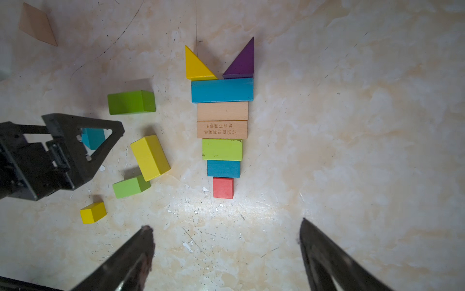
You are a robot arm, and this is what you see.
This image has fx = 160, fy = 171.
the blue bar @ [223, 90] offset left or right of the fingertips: 0.3 inches left.
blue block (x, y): [223, 168]
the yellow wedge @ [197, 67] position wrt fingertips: 1.6 inches left, 2.9 inches up and 6.8 inches forward.
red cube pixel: [223, 187]
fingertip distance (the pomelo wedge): Not in the image.
